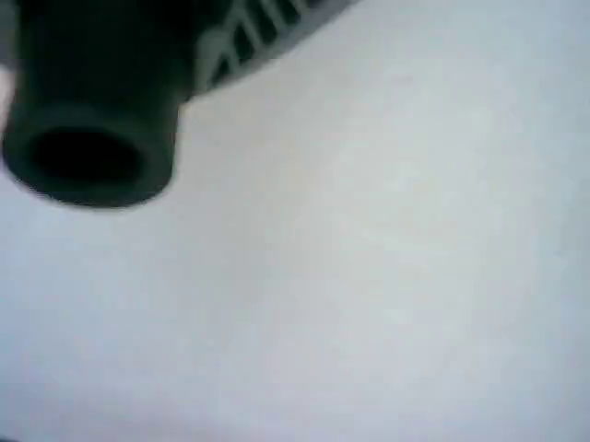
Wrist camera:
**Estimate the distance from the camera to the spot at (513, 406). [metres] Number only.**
0.196

